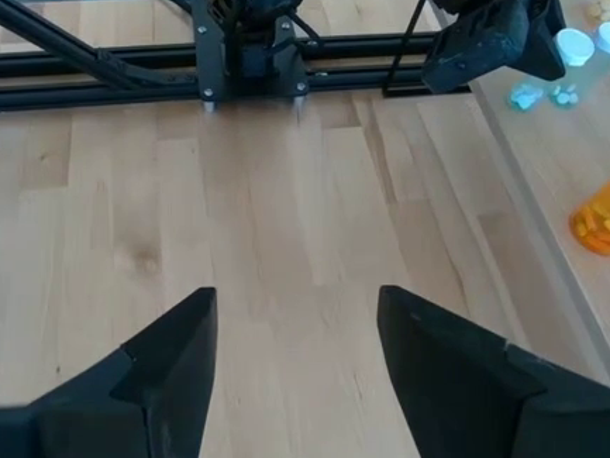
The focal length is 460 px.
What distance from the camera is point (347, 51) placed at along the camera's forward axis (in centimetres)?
57.7

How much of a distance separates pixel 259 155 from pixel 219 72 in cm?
11.0

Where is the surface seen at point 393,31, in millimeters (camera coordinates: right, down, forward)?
(116, -262, 620)

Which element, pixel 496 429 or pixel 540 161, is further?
pixel 540 161

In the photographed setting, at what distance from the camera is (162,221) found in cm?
44.7

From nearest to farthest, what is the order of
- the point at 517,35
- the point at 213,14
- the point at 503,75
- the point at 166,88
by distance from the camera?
1. the point at 517,35
2. the point at 503,75
3. the point at 213,14
4. the point at 166,88

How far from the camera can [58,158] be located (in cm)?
46.5

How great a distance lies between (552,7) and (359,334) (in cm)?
29.3

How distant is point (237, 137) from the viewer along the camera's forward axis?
1.679 ft

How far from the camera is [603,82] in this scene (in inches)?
16.19

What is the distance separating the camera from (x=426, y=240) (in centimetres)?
48.2

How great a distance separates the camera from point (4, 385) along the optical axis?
1.158ft

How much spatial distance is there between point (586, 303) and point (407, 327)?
268mm

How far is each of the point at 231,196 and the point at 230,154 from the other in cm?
5.5

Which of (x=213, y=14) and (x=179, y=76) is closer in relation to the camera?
(x=213, y=14)

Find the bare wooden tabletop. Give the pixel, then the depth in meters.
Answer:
(234,220), 0.460 meters

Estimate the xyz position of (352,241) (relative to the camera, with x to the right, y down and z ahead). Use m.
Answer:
(0.046, 0.013, 0.468)

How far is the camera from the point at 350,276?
1.471 feet
